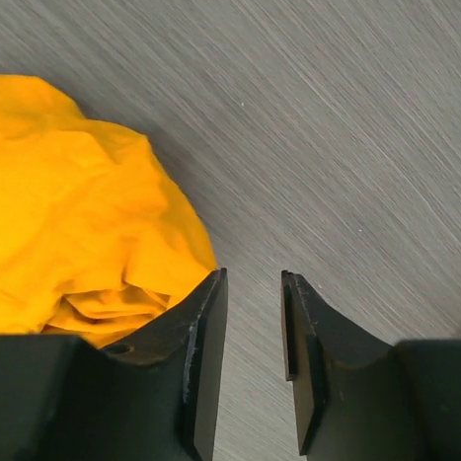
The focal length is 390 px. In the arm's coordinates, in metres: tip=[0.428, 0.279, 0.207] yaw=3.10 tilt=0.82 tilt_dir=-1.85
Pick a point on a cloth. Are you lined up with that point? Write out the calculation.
Cloth: at (74, 237)
Where the gripper would land, going straight down: (214, 242)
Error right in the picture ≈ -0.088 m
Error up in the picture ≈ 0.007 m
Picture right, in the arm's axes = (cos(yaw), sin(yaw)) = (cos(3.10), sin(3.10)) = (-0.999, 0.042)
Picture up, in the arm's axes = (-sin(yaw), cos(yaw)) = (-0.042, -0.999)
Move = error right × picture right + error up × picture up = -0.088 × (-0.999, 0.042) + 0.007 × (-0.042, -0.999) = (0.088, -0.011) m
Target = tip + move = (0.428, 0.279) + (0.088, -0.011) = (0.516, 0.268) m
Length of the move = √(0.088² + (-0.011)²) = 0.089 m
Lined up (within 0.02 m)? 0.089 ≥ 0.02, so no
